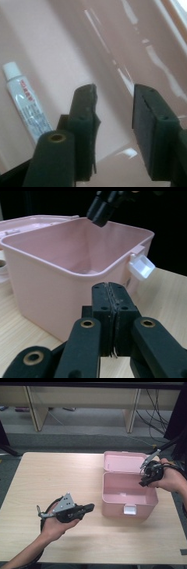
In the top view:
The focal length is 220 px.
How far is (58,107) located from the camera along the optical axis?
236mm

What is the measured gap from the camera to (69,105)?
0.237 m

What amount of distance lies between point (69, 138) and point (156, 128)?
3.0 centimetres

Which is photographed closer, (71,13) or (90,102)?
(90,102)

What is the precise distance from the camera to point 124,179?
23.9 cm

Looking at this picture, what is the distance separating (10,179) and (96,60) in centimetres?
19.6

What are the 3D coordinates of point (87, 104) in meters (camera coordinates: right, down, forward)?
(-0.002, 0.004, 0.084)

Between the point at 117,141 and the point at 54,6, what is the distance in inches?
6.49

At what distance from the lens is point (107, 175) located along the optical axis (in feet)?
0.779

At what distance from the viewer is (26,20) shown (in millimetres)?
238

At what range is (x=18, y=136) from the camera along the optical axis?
0.749ft

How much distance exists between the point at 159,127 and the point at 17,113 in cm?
18.5

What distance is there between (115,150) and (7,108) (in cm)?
12.2

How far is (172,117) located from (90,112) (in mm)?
29

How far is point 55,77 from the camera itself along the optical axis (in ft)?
0.782

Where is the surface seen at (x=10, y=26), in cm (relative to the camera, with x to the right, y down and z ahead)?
(-8.9, -7.2, 23.5)

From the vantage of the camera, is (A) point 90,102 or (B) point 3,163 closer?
(A) point 90,102

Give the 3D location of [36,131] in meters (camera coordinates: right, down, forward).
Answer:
(-0.058, 0.038, 0.224)

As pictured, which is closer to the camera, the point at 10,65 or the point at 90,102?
the point at 90,102

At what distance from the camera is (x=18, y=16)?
9.32 inches

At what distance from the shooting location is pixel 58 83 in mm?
238
